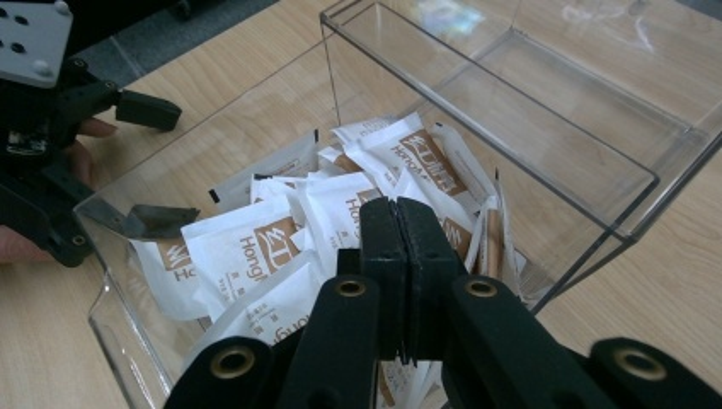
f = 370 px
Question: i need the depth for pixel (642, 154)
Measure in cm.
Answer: 25 centimeters.

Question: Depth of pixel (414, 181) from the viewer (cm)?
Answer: 17 centimeters.

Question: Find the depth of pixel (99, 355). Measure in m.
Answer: 0.21 meters.

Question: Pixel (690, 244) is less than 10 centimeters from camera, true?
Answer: No.

